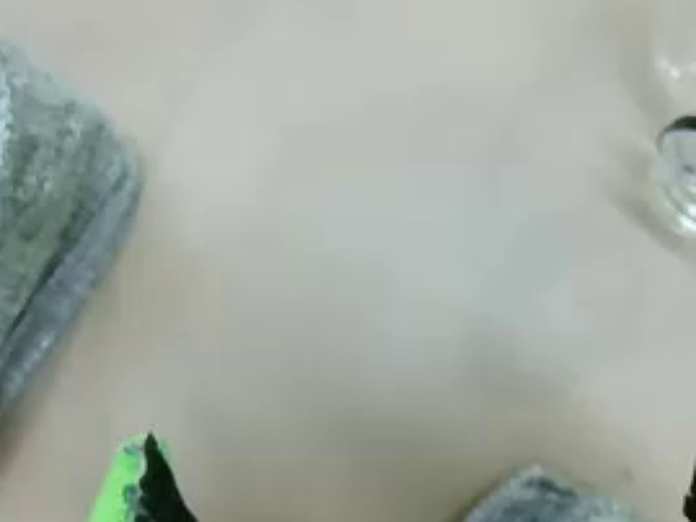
Query: Range to the spot at pixel (x=348, y=16)? Tell me briefly.
Result: 10.1 inches or so.
Query: At what distance from the camera does the spot at pixel (x=345, y=45) appear? Tell me briefly.
Result: Roughly 10.1 inches.
Query: How far from the camera would you say the spot at pixel (x=575, y=187) is? Answer in a sentence.
Result: It's 10.2 inches away.
Query: Checking: how far is the spot at pixel (x=205, y=254) from my camera right now? Answer in a sentence.
Result: I'd say 9.9 inches.
Query: is the camera less than 6 inches away from the spot at pixel (x=614, y=288)
True or false?
Result: false
